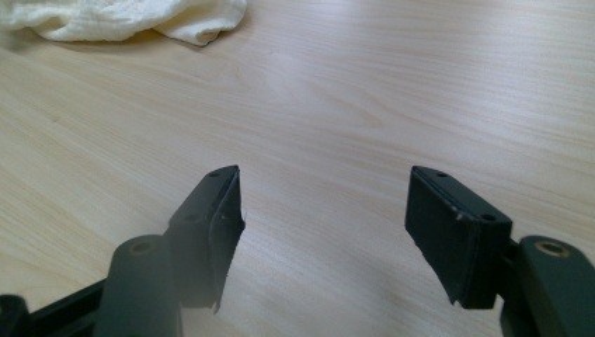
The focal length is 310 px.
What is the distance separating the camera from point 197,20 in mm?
260

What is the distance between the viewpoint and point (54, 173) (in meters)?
0.179

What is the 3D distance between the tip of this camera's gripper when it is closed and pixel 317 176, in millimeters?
50

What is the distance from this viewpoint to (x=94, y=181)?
172 millimetres

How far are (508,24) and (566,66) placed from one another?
0.196ft

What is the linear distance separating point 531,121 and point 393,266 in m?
0.124

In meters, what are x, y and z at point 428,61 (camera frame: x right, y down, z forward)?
(0.094, -0.077, 0.216)

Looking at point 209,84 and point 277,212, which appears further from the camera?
point 209,84

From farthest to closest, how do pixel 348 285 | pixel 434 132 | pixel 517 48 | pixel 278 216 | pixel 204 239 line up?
pixel 517 48
pixel 434 132
pixel 278 216
pixel 348 285
pixel 204 239

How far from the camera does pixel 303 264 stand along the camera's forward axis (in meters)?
0.133

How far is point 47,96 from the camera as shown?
0.750 feet

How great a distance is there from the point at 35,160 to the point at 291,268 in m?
0.175

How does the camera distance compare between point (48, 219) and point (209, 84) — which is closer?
point (48, 219)

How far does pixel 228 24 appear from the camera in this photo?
264mm

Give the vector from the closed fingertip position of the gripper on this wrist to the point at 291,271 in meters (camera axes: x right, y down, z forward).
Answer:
(-0.011, 0.036, 0.020)

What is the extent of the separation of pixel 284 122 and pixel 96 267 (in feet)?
0.405

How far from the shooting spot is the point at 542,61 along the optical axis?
0.674ft

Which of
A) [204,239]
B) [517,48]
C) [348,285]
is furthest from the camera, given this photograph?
[517,48]

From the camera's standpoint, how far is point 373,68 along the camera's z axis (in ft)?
0.708

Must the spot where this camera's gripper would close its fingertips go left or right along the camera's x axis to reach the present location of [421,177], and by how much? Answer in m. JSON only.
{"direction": "right", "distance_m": 0.027}

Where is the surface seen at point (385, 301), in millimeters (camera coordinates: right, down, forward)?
(36, 53, 122)

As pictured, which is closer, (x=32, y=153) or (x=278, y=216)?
(x=278, y=216)

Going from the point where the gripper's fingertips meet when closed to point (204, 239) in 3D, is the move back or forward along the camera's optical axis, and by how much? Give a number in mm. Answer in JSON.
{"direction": "back", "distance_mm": 46}

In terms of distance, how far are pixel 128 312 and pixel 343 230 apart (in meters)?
0.105

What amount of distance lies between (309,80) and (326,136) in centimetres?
5.5

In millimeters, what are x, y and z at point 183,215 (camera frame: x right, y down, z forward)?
(-26, 11, 70)

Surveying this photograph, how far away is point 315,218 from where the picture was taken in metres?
0.147
